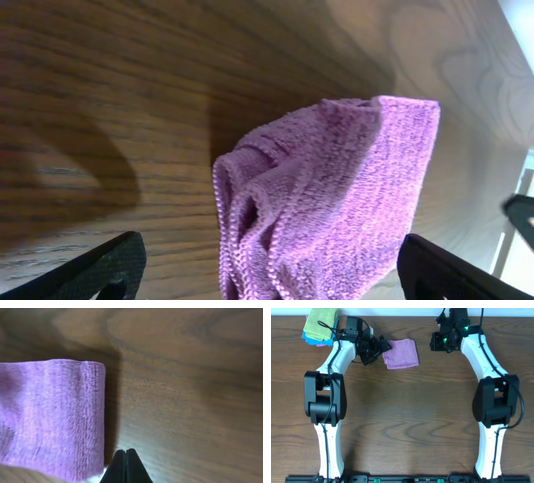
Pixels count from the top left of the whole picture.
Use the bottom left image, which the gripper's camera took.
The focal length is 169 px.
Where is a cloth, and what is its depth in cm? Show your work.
Location: (44, 413)
Edges: (37, 470), (39, 361)
Apparent size = √((39 - 37)² + (470 - 361)²) = 109 px
Physical size ≈ 11.6 cm
Distance = focal length × physical size / apparent size = 169 × 11.6 / 109 = 18.0 cm
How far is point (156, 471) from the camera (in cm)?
16.6
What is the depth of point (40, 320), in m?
0.237
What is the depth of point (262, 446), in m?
0.133
